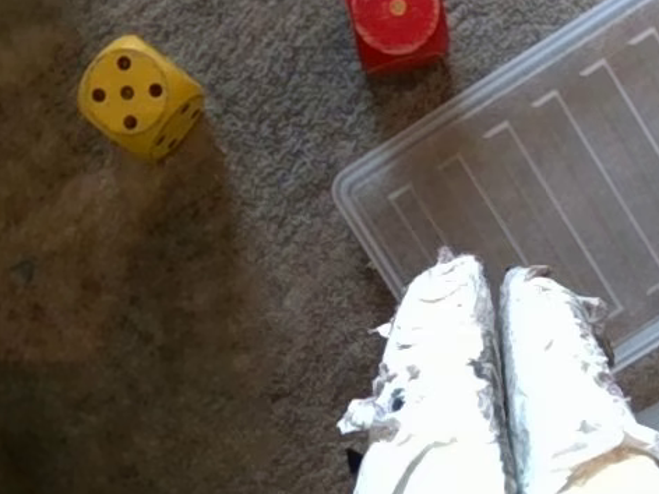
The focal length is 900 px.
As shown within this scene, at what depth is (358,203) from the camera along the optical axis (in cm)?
53.3

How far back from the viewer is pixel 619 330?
1.688 ft

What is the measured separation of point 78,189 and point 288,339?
0.500 feet

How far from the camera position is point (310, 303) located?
0.542 m

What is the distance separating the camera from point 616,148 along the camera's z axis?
0.517 m

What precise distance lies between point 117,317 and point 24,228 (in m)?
0.076

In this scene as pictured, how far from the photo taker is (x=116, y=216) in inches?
21.84

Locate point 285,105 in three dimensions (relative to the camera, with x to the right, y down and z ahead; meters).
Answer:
(-0.024, -0.081, 0.544)

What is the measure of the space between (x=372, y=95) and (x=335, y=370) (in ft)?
0.535

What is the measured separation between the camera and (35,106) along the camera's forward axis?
560mm

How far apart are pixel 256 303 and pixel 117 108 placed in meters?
0.134

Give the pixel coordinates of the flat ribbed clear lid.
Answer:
(609, 145)

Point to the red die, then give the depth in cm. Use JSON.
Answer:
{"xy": [395, 14], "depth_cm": 48.8}

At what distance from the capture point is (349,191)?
53.4cm

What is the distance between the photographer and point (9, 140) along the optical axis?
56.2 centimetres

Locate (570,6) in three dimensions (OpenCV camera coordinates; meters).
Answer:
(0.140, -0.138, 0.525)
